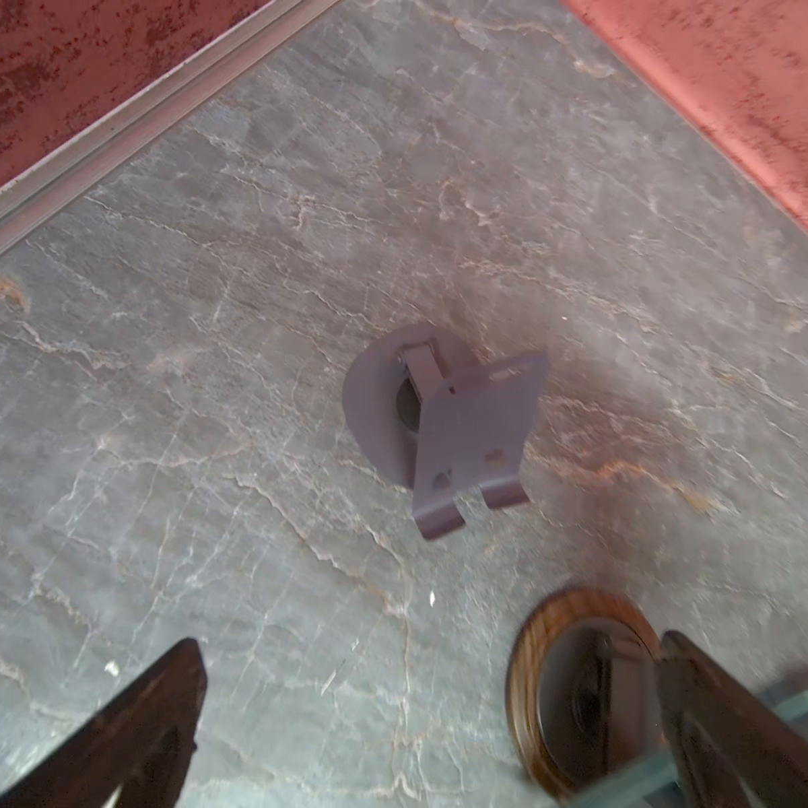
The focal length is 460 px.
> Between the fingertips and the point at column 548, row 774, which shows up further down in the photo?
the point at column 548, row 774
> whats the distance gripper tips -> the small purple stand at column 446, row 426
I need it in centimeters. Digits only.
9.7
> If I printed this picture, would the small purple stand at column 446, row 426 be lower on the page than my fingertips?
no
